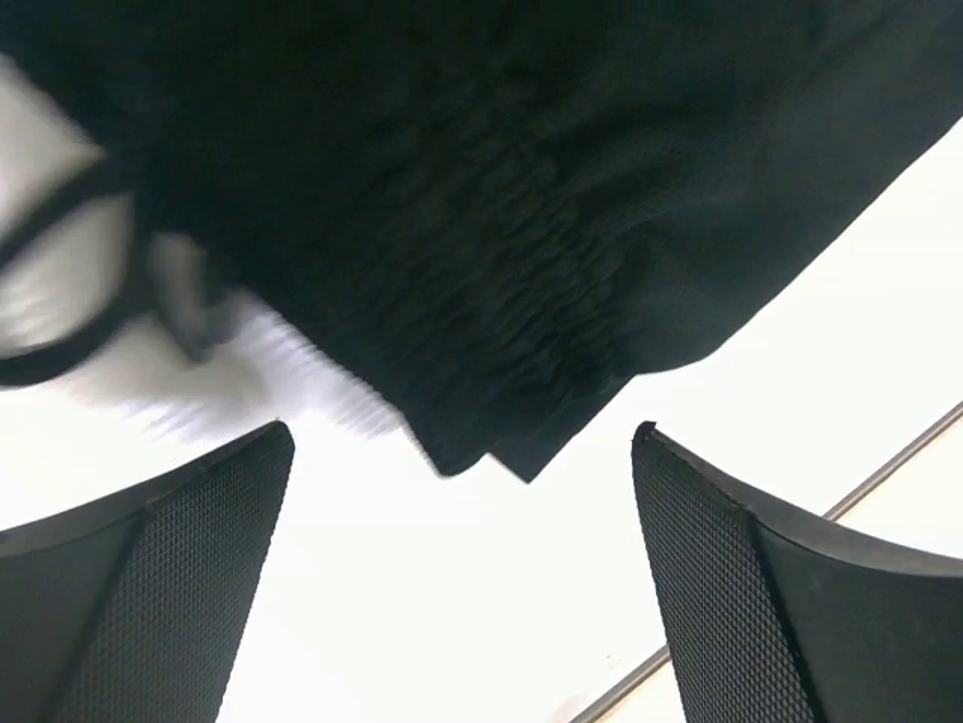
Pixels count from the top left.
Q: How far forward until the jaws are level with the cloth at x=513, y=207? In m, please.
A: 0.045
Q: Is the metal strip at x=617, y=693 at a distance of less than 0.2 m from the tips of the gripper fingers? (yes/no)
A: No
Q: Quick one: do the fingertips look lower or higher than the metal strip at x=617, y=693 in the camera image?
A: Higher
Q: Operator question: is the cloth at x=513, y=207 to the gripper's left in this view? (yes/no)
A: No
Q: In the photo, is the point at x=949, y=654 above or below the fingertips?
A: Below
